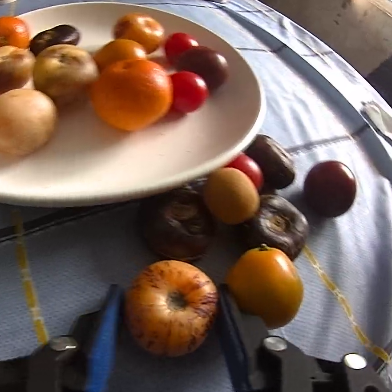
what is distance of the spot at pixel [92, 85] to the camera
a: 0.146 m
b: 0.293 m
a
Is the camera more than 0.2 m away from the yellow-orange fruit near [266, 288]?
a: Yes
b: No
b
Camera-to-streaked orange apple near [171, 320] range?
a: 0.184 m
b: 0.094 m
b
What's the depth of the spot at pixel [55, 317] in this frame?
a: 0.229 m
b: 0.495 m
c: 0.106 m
c
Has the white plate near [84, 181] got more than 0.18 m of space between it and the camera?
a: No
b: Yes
a
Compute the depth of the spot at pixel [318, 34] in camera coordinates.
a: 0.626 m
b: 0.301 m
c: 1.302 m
c
